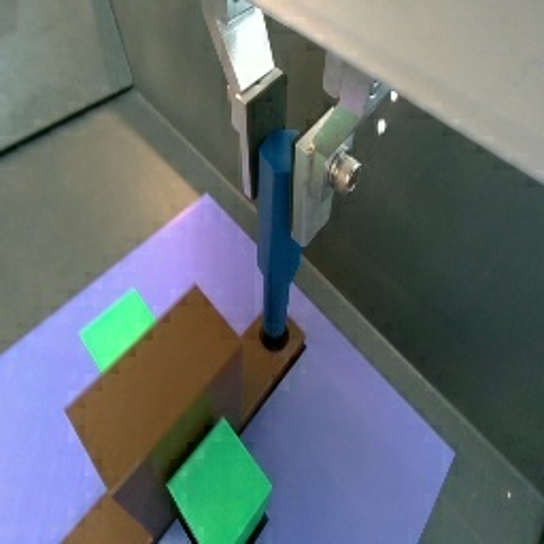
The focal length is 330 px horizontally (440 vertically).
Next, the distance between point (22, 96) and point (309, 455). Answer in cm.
41.6 centimetres
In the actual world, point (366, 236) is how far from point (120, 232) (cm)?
23.3 centimetres
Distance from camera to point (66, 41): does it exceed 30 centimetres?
yep
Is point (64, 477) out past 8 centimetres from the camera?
yep
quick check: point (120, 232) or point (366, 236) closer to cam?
point (366, 236)
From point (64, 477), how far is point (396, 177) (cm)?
25.9 centimetres
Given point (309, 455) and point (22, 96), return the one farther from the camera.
point (22, 96)
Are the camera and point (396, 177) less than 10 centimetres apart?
nope
